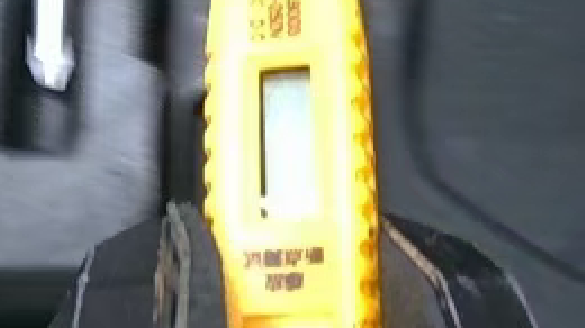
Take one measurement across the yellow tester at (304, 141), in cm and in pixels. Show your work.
Real size ≈ 1.8 cm
Edge pixels: (204, 147), (374, 137)
Size in the image = sqrt((374 - 204)^2 + (147 - 137)^2) = 170 px
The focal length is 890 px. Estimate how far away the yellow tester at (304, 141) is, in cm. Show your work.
Depth = focal length * real size / size in the image = 890 * 1.8 / 170 = 9.4 cm
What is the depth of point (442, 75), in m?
0.123
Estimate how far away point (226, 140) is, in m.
0.094
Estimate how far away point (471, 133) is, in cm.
12.0
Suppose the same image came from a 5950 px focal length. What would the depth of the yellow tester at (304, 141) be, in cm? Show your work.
Depth = focal length * real size / size in the image = 5950 * 1.8 / 170 = 63.0 cm
